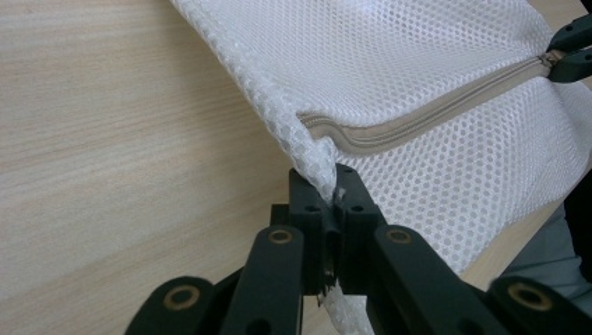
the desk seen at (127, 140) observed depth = 12 centimetres.
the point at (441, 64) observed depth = 17 centimetres.
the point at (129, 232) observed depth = 11 centimetres.
